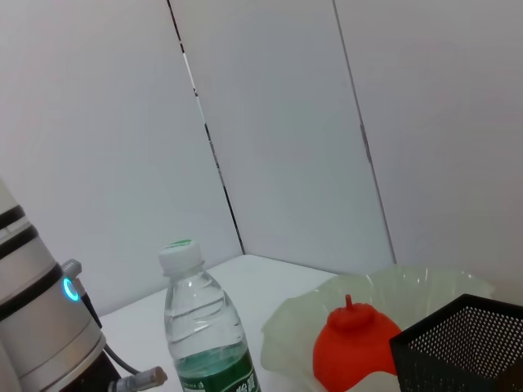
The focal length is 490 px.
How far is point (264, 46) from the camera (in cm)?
68.8
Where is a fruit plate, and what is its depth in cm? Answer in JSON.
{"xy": [426, 289], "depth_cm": 51.4}
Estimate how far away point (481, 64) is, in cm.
43.7
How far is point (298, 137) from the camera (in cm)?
69.6
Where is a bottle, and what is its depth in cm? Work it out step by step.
Position in the image: (203, 327)
Edges: (165, 331), (236, 311)
Apparent size = sqrt((236 - 165)^2 + (331 - 311)^2) = 74 px
True size: about 5.7 cm
Distance from the camera = focal length * true size / apparent size = 490 * 5.7 / 74 = 37.7 cm
